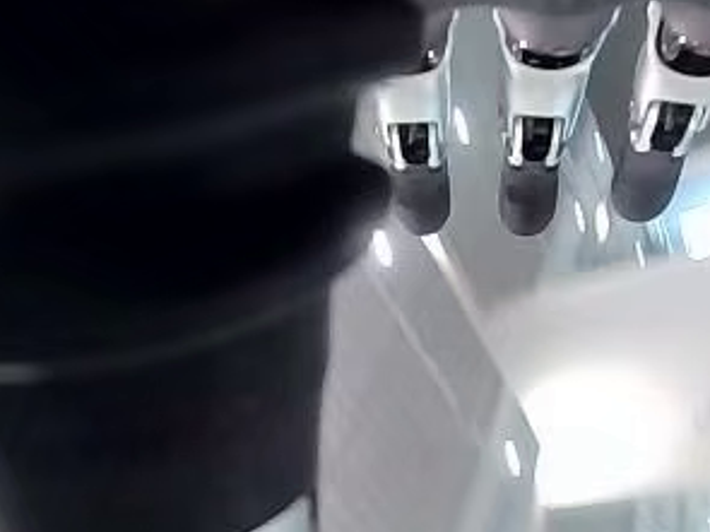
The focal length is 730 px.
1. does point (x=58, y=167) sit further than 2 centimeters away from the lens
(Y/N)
Y
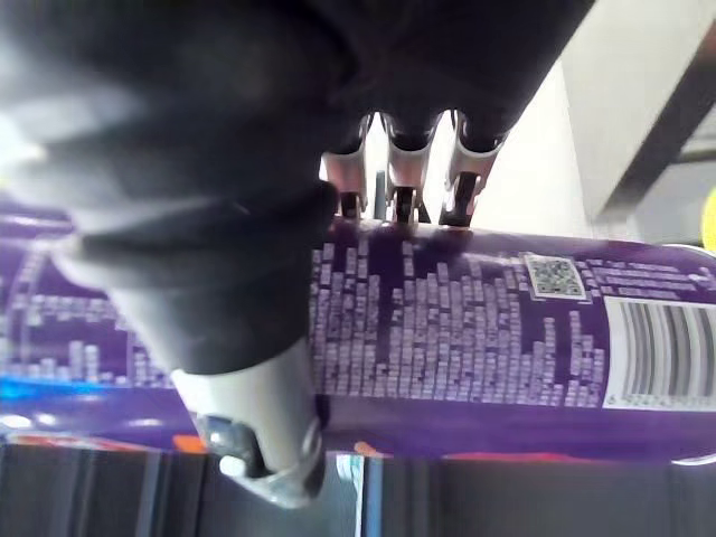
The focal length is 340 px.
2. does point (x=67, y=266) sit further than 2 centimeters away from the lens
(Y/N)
Y
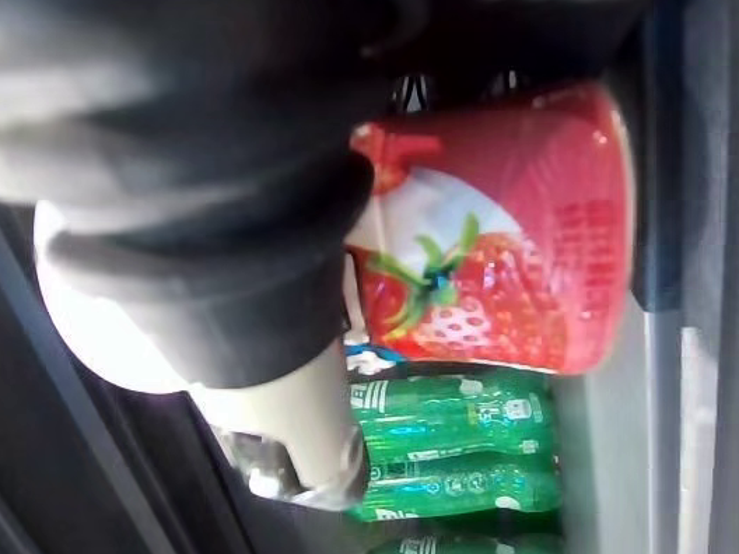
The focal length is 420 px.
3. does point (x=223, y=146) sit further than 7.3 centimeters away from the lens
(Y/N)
N
